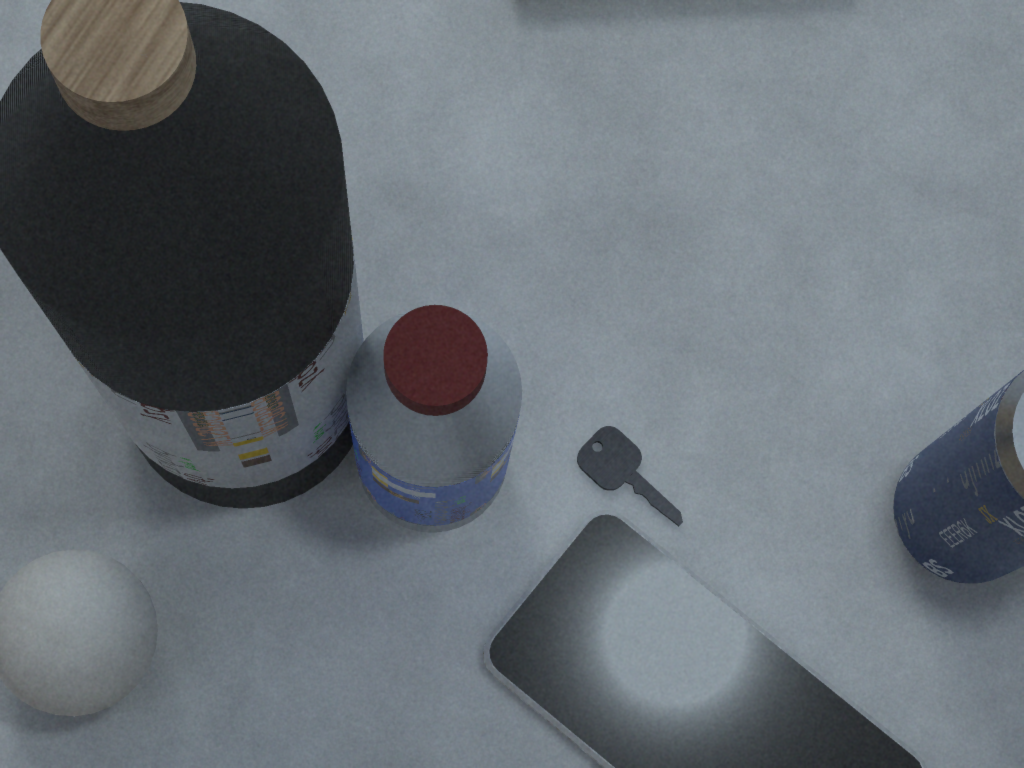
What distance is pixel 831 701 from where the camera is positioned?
66.8 centimetres

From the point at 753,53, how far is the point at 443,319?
0.795ft

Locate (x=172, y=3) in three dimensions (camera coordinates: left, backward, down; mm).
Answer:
(70, -394, -79)

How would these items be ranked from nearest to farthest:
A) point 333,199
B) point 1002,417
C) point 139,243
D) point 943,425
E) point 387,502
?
point 139,243 < point 333,199 < point 1002,417 < point 387,502 < point 943,425

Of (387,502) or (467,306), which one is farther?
(467,306)

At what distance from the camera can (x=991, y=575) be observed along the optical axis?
0.66 m

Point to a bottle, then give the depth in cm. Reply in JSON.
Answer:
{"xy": [433, 416], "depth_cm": 56.1}

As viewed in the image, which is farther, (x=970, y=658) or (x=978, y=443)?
(x=970, y=658)

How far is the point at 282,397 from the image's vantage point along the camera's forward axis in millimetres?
546

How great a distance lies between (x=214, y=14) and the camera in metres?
0.46

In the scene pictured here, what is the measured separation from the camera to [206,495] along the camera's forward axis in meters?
0.67

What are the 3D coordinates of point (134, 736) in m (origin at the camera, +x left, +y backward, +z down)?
(0.131, -0.662, 0.122)

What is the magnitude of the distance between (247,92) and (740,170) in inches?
12.78

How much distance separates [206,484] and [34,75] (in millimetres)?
226

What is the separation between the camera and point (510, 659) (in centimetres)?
66.7

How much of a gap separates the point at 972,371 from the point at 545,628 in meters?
0.19

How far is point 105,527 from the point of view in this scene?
2.228ft

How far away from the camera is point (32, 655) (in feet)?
2.02
